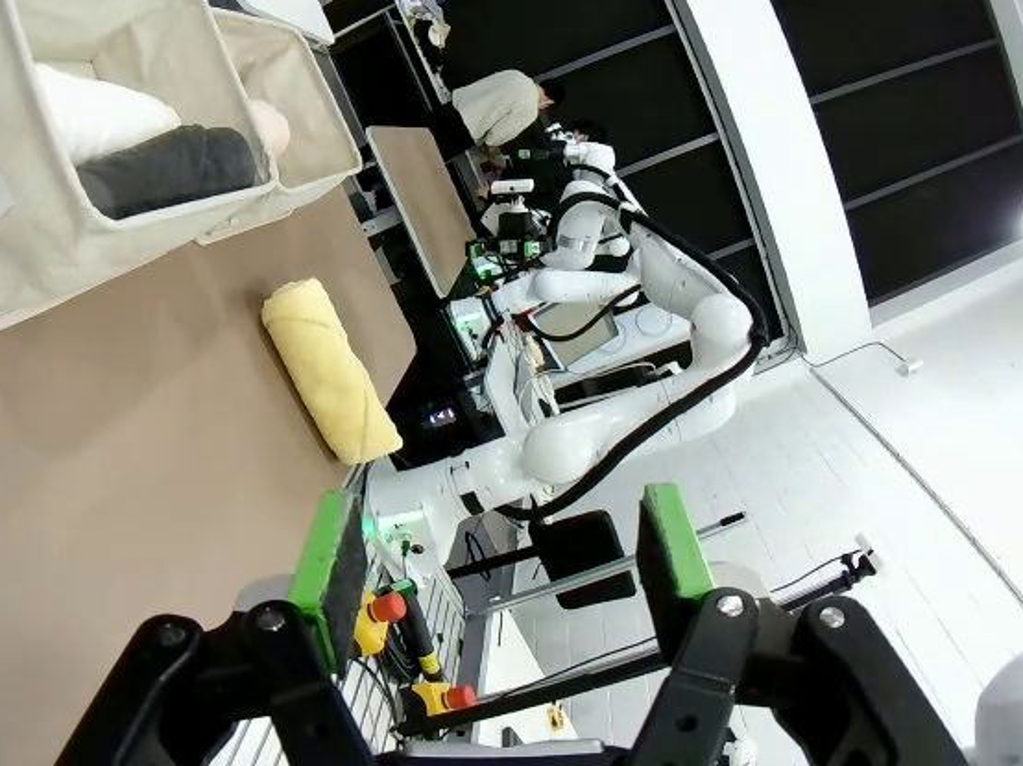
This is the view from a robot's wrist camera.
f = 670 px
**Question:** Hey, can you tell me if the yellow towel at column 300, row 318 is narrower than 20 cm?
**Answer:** Yes

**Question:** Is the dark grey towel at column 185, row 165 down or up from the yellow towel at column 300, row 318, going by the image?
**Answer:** up

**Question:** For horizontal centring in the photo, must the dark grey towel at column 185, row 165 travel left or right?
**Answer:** right

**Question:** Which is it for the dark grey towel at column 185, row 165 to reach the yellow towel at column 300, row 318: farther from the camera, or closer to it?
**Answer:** farther

